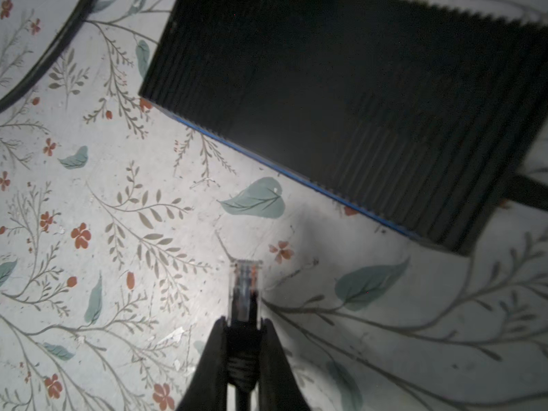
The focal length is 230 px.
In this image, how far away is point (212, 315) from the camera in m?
0.12

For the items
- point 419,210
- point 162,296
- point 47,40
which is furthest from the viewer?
point 47,40

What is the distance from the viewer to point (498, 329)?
3.87 inches

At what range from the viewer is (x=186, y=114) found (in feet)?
0.32

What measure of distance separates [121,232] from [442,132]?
0.16 meters

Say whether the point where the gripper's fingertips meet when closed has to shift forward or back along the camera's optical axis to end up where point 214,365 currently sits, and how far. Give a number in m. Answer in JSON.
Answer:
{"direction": "back", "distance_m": 0.027}

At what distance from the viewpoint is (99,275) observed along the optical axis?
134 mm

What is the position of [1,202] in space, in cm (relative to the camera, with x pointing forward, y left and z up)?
(15.4, 21.4, 0.2)

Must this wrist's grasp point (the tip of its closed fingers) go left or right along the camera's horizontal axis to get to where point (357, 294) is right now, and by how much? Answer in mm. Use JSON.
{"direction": "right", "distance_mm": 49}

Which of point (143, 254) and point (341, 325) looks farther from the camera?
point (143, 254)

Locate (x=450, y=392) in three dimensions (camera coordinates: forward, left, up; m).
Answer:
(0.100, -0.067, -0.067)

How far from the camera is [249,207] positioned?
117mm

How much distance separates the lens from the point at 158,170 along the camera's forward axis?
5.03 inches

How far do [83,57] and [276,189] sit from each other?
16.3 cm

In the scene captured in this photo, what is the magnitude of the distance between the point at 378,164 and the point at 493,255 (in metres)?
0.06

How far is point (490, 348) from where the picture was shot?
99 mm

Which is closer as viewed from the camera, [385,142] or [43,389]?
[385,142]

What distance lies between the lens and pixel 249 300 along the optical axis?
0.08 m

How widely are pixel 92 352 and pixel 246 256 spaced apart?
119mm

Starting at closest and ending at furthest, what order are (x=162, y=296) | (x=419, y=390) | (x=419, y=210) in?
(x=419, y=210), (x=419, y=390), (x=162, y=296)

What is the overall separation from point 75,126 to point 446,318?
22.8 centimetres

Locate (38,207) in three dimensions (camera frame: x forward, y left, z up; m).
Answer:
(0.146, 0.171, -0.001)

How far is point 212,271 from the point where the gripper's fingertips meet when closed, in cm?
3.6

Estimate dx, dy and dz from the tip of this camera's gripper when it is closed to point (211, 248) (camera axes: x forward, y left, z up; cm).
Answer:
(2.6, 2.0, 2.7)

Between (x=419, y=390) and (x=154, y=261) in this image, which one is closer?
(x=419, y=390)

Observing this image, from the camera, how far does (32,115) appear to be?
5.92 inches

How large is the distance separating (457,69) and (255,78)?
67 millimetres
